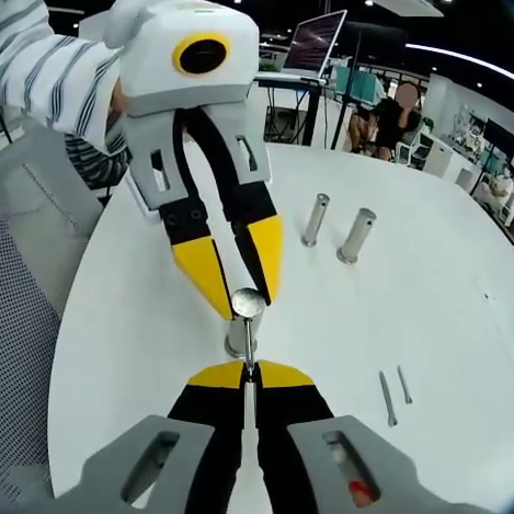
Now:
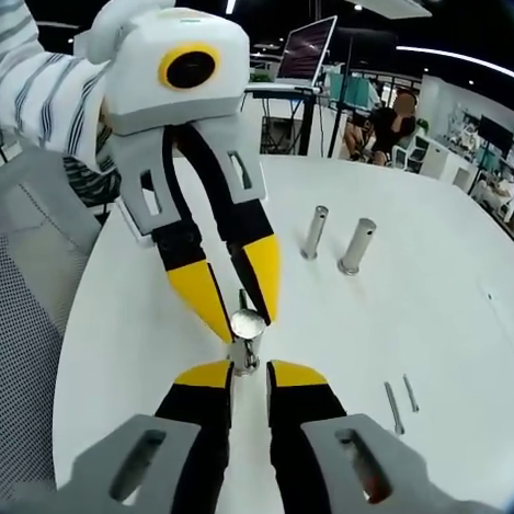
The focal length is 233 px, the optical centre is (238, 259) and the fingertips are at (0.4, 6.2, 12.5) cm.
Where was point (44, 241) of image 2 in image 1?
[44, 223]
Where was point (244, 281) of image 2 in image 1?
[247, 259]
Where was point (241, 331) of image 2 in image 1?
[241, 309]
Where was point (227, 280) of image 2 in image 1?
[230, 257]
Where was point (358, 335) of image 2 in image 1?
[355, 323]
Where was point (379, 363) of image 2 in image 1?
[374, 352]
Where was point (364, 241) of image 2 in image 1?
[363, 231]
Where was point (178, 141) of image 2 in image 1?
[187, 125]
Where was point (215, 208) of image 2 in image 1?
[221, 190]
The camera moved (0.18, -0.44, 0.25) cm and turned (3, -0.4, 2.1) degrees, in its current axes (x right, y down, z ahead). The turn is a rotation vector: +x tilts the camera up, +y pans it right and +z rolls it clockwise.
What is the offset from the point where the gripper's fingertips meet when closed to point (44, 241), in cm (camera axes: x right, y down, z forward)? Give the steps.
In image 1: (44, 223)
Lens distortion: too large to triangulate
Depth by eye ≈ 20.6 cm
Right of the camera ≈ -23.4 cm
Down from the camera ≈ -2.2 cm
Offset = (right, down, depth) - fingertips = (-23.4, -2.2, 20.6) - (0.4, 6.2, 12.5) = (-23.8, -8.4, 8.1) cm
Between the fingers? no
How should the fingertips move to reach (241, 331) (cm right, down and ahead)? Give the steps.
In image 1: (241, 309)
Lens distortion: small
Corrected for the turn = (241, 309) rotated by (-3, 0.4, -2.1) degrees = (245, 322)
Disparity in y = 322 - 331 = -9 px, too small to triangulate
Depth by eye ≈ 11.9 cm
Right of the camera = (x - centre x) · depth / focal length = (241 - 238) · 11.9 / 233 = 0.2 cm
Down from the camera = (y - centre y) · depth / focal length = (331 - 259) · 11.9 / 233 = 3.7 cm
Offset = (right, down, depth) - fingertips = (0.2, 3.7, 11.9) - (0.4, 6.2, 12.5) = (-0.2, -2.5, -0.6) cm
Between the fingers? no
